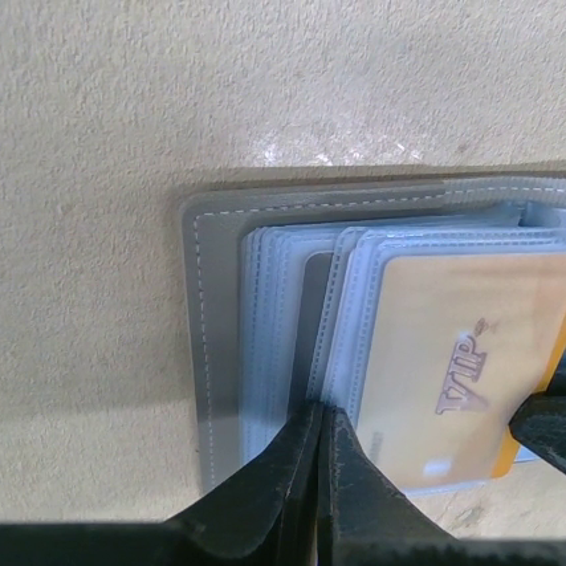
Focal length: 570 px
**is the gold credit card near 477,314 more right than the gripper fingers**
yes

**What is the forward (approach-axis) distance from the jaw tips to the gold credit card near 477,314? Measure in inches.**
~0.5 in

